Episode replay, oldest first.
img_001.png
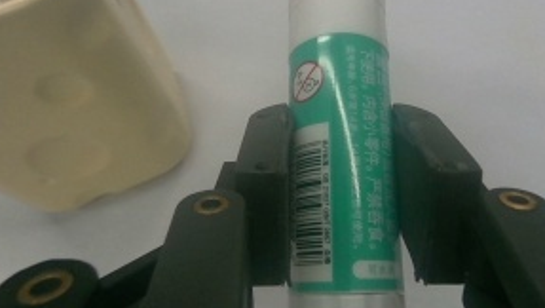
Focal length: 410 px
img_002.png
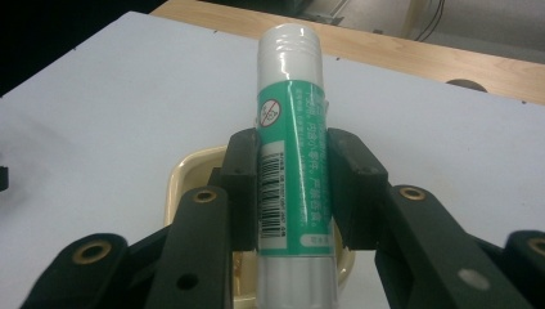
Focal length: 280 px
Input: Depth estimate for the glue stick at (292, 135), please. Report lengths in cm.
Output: 9.7 centimetres
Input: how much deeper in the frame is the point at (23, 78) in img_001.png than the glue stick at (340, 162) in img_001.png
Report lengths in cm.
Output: 3.7 centimetres
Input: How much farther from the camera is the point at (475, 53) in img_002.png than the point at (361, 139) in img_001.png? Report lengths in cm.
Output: 27.3 centimetres
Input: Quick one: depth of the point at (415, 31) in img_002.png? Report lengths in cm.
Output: 141.3 centimetres
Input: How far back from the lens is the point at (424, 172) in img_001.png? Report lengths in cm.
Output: 7.8 centimetres
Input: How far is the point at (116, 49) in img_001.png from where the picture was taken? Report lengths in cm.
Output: 14.2 centimetres
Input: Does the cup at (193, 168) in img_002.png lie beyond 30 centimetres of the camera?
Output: no
